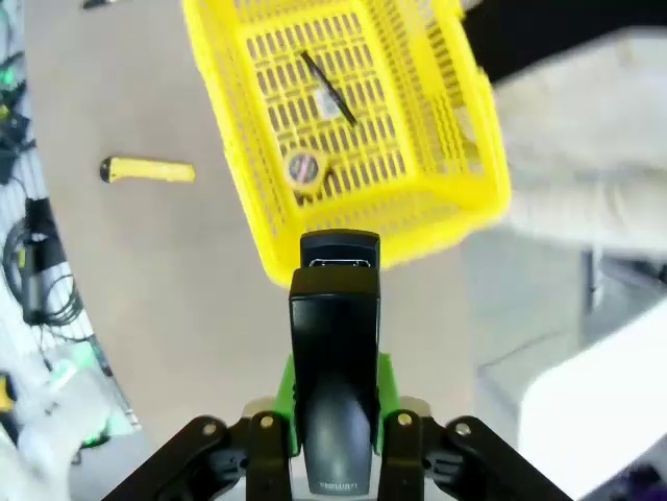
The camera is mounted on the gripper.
- What distance separates the black stapler near 335,386 from the camera?
- The scene depth at the black stapler near 335,386 is 12.5 centimeters.
- How far does the tape measure near 303,168 lie from the point of view of this shot?
- The estimated depth of the tape measure near 303,168 from the camera is 47.8 centimeters.
- If I drew a straight line from pixel 252,448 to the black stapler near 335,386, how long would it be?
- The actual distance between pixel 252,448 and the black stapler near 335,386 is close to 3.7 centimeters.
- Tell me the distance from the camera to pixel 533,458.
- The scene depth at pixel 533,458 is 74.3 centimeters.
- Pixel 533,458 and the tape measure near 303,168: distance?
- Between pixel 533,458 and the tape measure near 303,168, the distance is 83.8 centimeters.
- Would you say pixel 40,475 or pixel 252,448 is farther from the camera?
- For pixel 40,475 versus pixel 252,448, the deeper object is pixel 40,475.
- Answer this for the image: pixel 272,391 closer to the camera than pixel 590,165? Return a boolean.
- false
